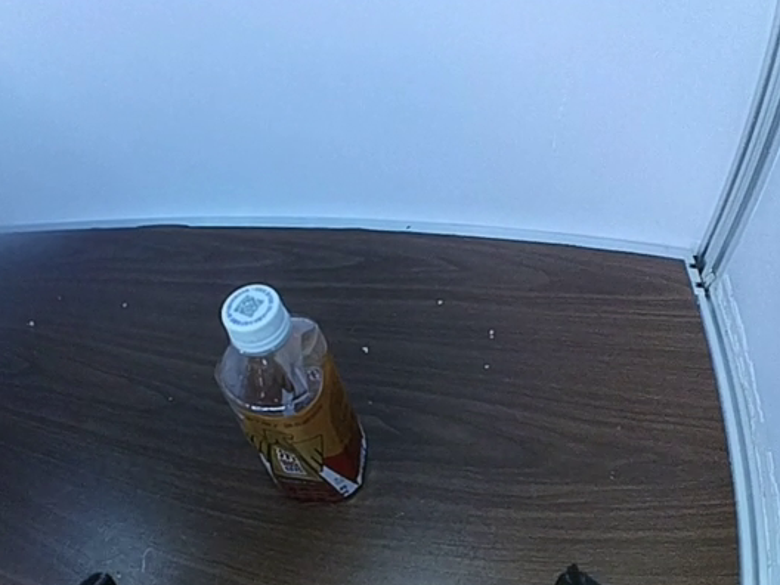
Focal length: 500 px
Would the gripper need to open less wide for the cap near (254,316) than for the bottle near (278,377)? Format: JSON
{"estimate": "yes"}
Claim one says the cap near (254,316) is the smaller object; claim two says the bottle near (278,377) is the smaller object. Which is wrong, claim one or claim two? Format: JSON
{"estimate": "claim two"}
